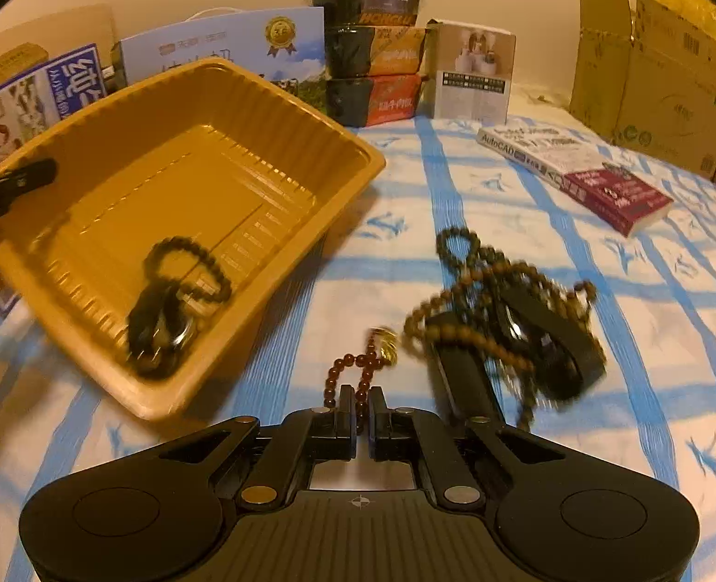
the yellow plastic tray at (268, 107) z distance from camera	28.3 cm.
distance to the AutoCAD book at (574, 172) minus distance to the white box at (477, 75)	-12.2 cm.
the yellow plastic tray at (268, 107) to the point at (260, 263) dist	15.6 cm.
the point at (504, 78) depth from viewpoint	46.0 cm.
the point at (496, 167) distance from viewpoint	37.8 cm.
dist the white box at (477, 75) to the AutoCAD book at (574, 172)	25.2 cm.
